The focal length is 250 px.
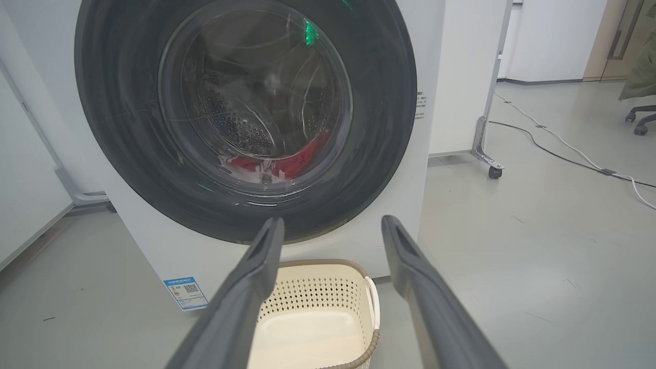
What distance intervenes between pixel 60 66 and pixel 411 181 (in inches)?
21.09

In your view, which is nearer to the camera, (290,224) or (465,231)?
(290,224)

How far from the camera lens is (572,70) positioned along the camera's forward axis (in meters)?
2.313

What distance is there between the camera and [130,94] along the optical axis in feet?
1.069

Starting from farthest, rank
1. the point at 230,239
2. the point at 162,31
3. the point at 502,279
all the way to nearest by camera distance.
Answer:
1. the point at 502,279
2. the point at 230,239
3. the point at 162,31

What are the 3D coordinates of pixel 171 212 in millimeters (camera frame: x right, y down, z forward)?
(-239, 28, 380)

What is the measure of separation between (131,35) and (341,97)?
28.1 cm

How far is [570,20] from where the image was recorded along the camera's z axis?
209.5 cm

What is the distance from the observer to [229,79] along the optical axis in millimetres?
393

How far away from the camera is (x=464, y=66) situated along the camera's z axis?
3.122ft

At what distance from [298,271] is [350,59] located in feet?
1.311

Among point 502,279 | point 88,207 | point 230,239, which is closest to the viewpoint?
point 230,239

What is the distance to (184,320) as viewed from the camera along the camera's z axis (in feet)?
1.852

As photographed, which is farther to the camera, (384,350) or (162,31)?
(384,350)

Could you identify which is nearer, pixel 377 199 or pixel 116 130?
pixel 116 130

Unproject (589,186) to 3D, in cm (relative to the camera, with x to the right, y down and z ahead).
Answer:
(106.2, -3.4, 98.2)

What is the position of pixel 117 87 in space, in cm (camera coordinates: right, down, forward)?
(-27.2, -13.7, 31.3)

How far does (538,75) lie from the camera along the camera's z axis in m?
2.372

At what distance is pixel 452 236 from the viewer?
0.806 metres

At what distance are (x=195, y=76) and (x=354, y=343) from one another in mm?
559

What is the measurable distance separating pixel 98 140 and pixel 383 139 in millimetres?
391

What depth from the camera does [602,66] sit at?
2.276m

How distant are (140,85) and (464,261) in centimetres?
83.2
